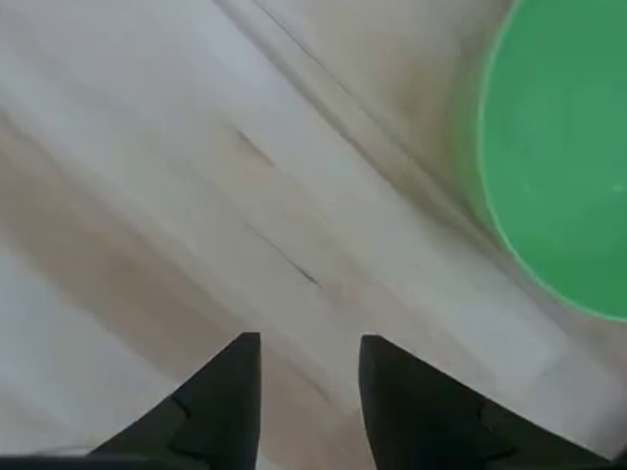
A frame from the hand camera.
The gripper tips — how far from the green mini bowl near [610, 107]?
~16.4 cm.
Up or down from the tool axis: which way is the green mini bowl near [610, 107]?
Up.
